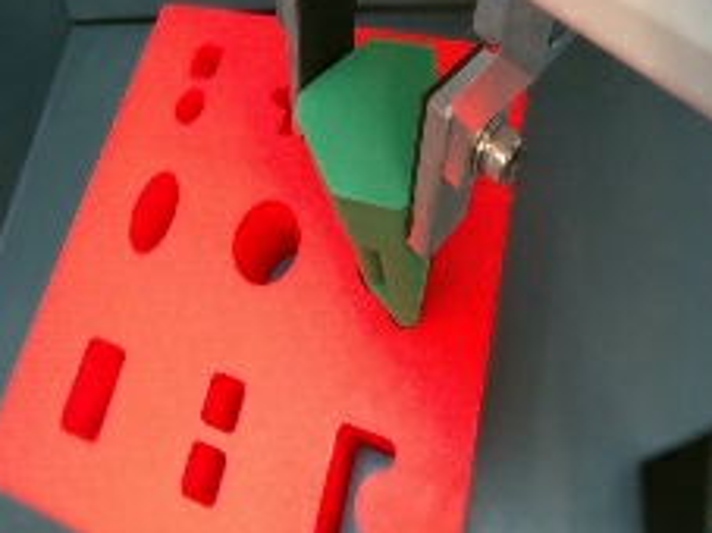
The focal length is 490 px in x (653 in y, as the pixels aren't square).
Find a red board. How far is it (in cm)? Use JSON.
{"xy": [202, 421], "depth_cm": 22.4}
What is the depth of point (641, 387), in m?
0.240
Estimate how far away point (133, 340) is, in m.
0.244
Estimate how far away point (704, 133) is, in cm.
27.3
